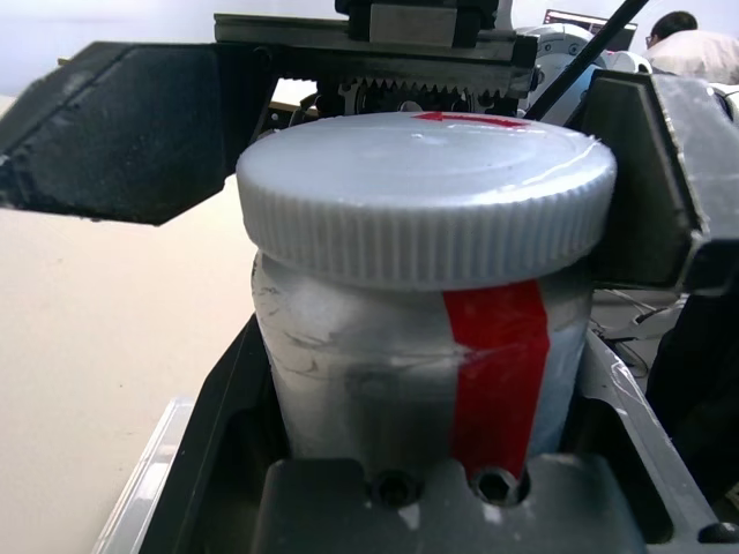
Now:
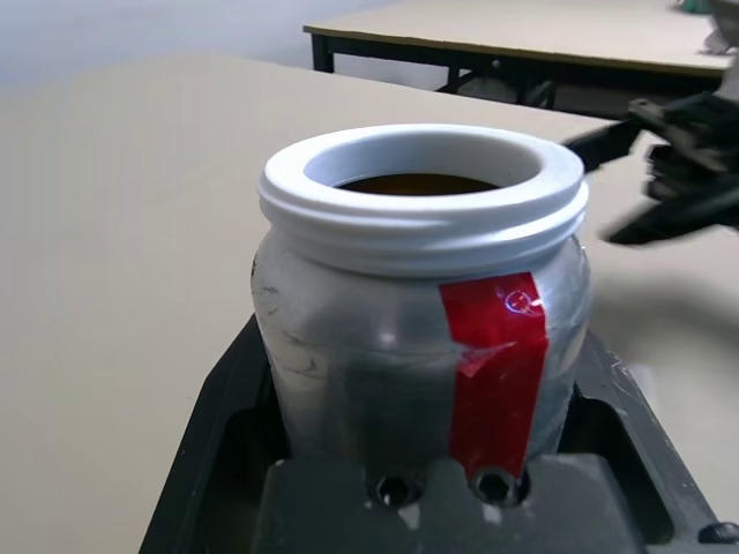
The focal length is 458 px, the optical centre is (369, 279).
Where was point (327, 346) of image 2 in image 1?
moved
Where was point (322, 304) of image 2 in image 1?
moved
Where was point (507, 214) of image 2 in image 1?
moved
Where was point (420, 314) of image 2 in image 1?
moved
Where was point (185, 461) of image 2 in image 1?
on the gripper
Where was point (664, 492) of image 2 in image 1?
on the gripper
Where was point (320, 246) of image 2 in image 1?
moved
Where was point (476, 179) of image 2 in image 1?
moved
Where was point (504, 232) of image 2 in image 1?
moved
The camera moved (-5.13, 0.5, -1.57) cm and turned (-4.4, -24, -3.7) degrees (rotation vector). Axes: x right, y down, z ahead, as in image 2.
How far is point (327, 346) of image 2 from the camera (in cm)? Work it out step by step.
Match in image 1: it moved, so can't triangulate
Depth: about 6.6 cm
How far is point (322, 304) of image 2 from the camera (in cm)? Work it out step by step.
Match in image 1: it moved, so can't triangulate
Depth: about 6.6 cm
